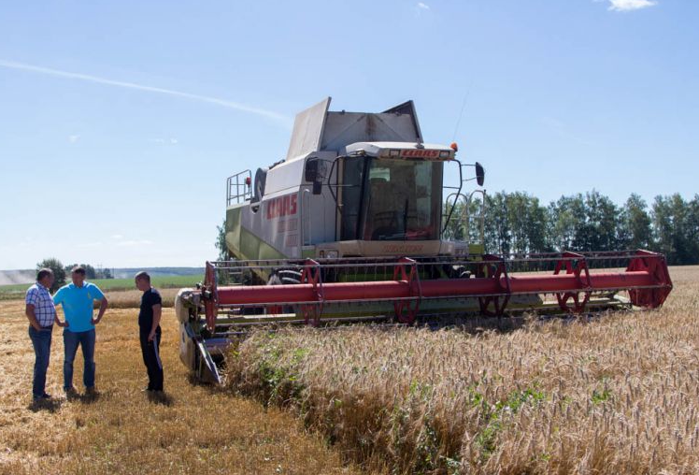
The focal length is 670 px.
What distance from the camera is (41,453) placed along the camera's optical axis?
502 cm

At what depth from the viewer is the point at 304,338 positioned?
6627 millimetres

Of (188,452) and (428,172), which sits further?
(428,172)

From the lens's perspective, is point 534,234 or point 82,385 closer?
point 82,385

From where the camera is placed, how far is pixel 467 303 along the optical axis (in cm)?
915

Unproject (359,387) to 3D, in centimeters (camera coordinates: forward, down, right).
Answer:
(477, 107, 7)

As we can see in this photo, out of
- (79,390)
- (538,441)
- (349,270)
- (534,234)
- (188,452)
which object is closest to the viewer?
(538,441)

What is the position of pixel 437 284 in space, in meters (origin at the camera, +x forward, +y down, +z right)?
(8.63, 0.61, 1.14)

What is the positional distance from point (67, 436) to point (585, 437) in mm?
3982

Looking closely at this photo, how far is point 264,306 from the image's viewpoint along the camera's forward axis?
766 cm

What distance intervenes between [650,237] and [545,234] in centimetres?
1247

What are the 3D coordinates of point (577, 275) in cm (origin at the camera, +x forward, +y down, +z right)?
(933, 53, 317)

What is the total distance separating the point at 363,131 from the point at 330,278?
273 centimetres

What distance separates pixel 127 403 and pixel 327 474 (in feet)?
9.50

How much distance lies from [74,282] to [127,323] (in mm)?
7350

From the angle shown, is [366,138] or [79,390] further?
[366,138]

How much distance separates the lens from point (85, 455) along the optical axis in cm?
479

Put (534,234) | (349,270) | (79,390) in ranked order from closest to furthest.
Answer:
(79,390) → (349,270) → (534,234)

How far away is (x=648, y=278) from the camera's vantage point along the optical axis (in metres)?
9.84

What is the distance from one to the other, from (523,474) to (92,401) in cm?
478

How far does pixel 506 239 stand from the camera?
67.6m

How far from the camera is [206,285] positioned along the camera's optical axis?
7.84 meters

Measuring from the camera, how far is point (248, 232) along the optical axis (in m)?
12.8
